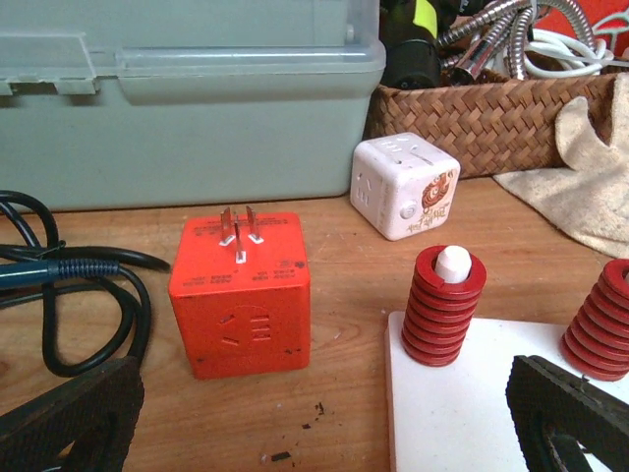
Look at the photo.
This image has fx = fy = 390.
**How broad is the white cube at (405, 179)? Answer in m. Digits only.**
0.076

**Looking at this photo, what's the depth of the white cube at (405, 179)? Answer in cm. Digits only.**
24.9

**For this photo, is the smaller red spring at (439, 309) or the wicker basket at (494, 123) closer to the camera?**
smaller red spring

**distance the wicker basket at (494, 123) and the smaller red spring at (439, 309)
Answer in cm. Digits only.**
22.6

